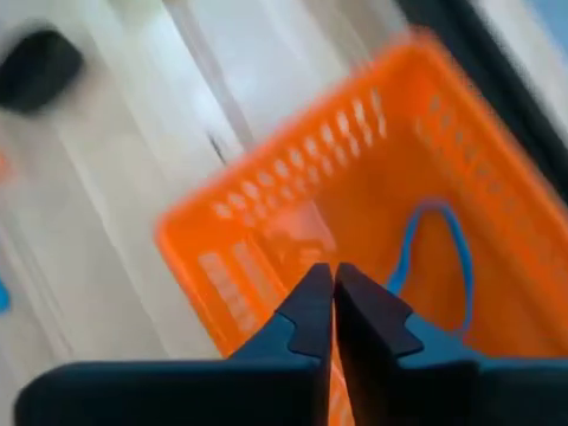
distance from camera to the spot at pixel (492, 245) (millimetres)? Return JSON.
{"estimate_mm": 154}
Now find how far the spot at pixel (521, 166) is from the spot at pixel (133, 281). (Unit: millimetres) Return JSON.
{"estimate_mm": 183}
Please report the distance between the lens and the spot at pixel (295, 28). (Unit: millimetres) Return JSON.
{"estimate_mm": 185}
